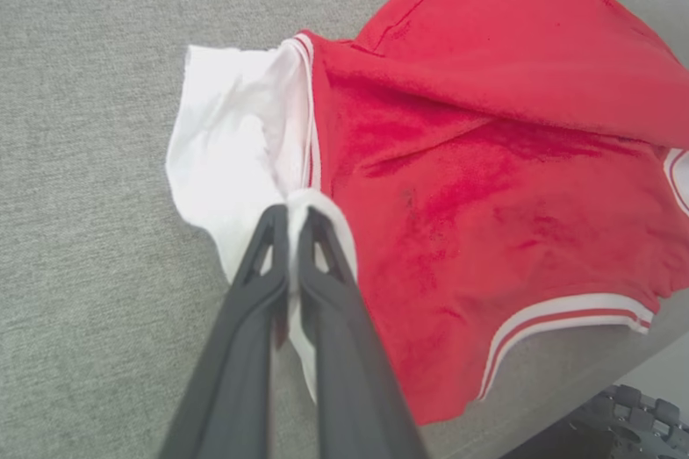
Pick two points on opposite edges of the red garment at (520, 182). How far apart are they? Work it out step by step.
Actual span ≈ 23.4 cm
Opposite edges: (383, 6), (632, 326)
Apparent span = sqrt((632 - 383)^2 + (326 - 6)^2) = 405 px
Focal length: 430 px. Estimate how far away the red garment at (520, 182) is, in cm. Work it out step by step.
Depth = focal length * actual span / apparent span = 430 * 23.4 / 405 = 24.8 cm
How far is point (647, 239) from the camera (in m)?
0.26
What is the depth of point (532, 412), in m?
0.22
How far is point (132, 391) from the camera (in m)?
0.16
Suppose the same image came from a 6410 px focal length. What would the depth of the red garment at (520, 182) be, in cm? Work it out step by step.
Depth = focal length * actual span / apparent span = 6410 * 23.4 / 405 = 370.4 cm
